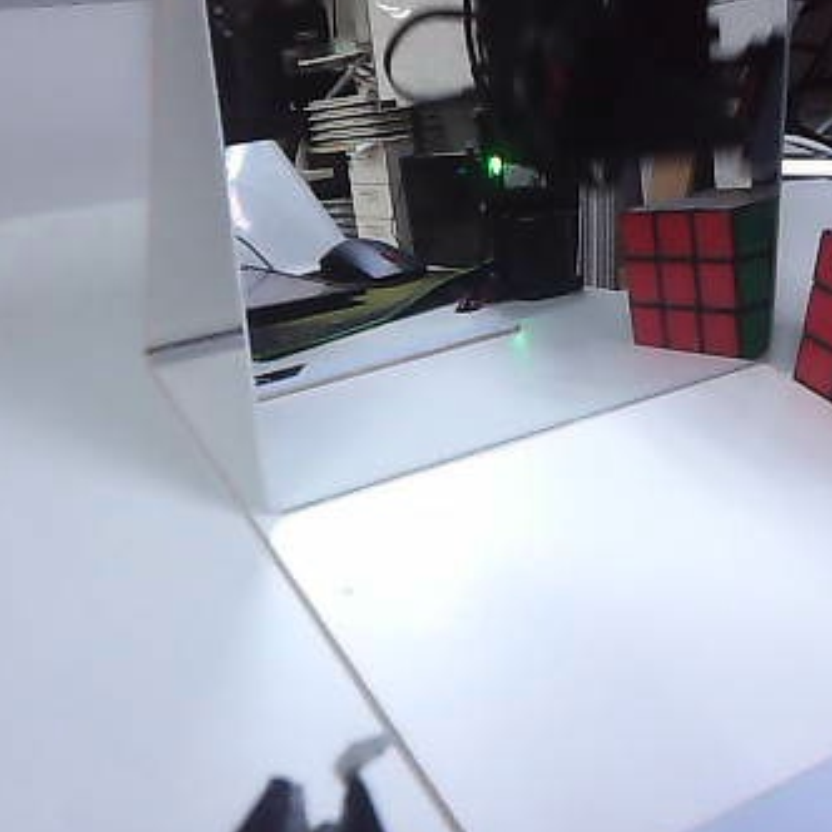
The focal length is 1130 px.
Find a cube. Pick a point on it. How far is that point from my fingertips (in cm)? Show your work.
Where the fingertips would meet: at (323, 817), depth ≈ 9.5 cm
Cube: at (700, 251), depth ≈ 38.5 cm
Ahead = object depth - fingertip depth = 38.5 - 9.5 = 29.0 cm
Right of the fingertips ≈ 9.9 cm
Down from the fingertips ≈ -7.5 cm
Straight-line distance = √(ahead² + right² + down²) = √(29.0² + 9.9² + (-7.5)²) = 31.5 cm
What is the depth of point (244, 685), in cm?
26.2
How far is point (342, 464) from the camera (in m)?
0.342
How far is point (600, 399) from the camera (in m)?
0.378
